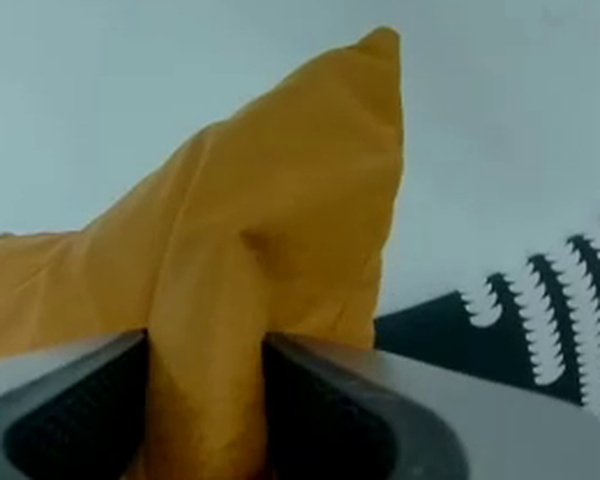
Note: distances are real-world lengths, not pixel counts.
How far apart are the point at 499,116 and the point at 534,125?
0.160 ft

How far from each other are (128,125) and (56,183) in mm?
180

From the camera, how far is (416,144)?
43.2 cm

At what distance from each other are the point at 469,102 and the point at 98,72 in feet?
1.64

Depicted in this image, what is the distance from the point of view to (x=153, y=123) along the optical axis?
431 millimetres

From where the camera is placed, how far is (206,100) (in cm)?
41.6

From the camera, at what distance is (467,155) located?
1.420 feet

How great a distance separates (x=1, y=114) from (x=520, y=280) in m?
0.82

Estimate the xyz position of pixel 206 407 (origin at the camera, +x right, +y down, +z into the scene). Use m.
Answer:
(-0.022, 0.043, 0.087)

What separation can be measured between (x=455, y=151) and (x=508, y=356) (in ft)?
0.91

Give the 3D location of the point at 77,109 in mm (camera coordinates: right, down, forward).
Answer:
(-326, -184, 422)

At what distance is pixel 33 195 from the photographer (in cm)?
49.2

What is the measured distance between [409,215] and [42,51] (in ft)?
1.92

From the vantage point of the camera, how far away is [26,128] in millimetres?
437

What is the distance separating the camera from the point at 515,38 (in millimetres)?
365

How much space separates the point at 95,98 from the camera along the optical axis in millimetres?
414

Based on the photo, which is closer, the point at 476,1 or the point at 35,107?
the point at 476,1

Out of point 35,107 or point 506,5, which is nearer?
point 506,5

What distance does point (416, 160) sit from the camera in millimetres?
440

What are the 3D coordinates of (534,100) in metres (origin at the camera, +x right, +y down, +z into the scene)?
(0.298, -0.153, 0.394)
